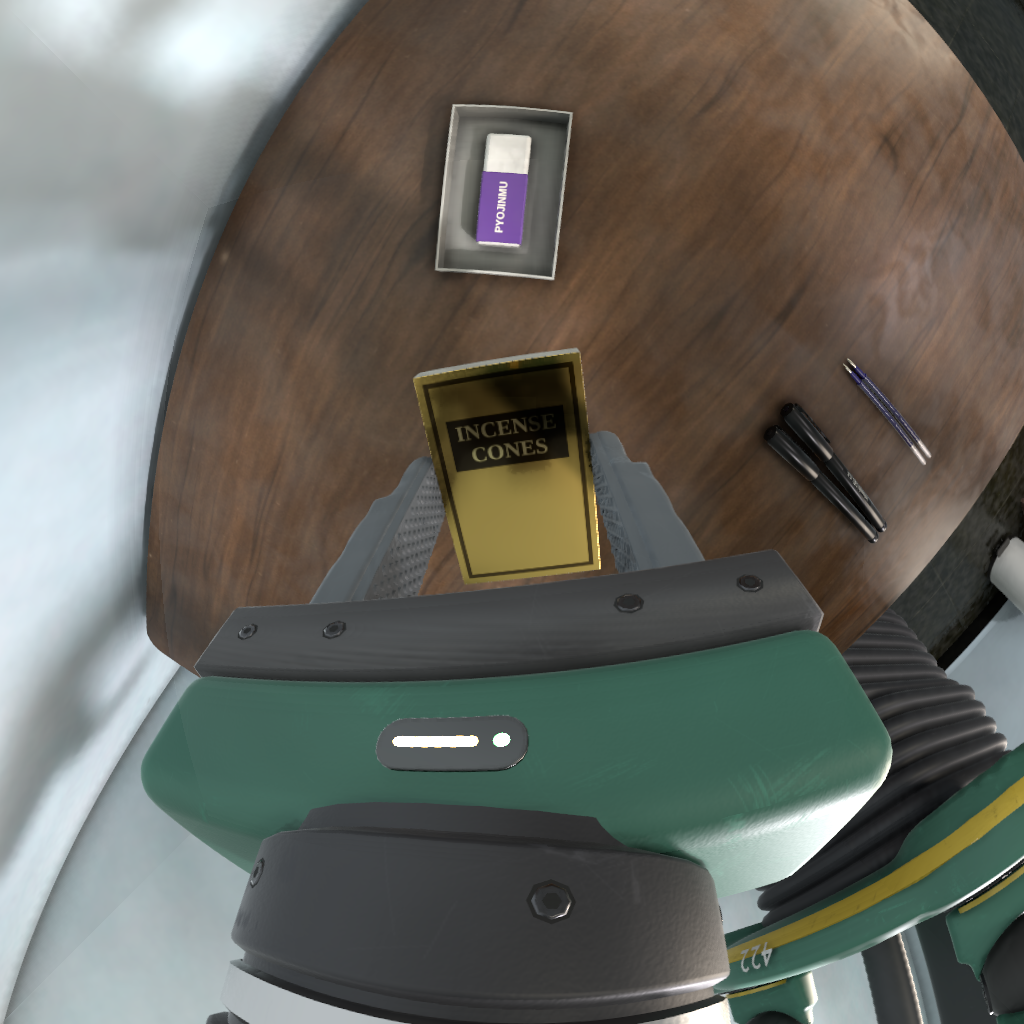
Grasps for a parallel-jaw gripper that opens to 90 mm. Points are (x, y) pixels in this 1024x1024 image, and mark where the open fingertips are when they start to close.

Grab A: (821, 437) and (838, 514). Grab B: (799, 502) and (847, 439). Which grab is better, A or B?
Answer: B

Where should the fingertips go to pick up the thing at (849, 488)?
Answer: [[813, 506], [853, 455]]

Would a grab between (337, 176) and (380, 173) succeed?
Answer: No

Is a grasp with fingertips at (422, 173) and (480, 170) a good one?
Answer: Yes

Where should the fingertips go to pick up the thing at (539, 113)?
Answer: [[425, 188], [472, 189]]

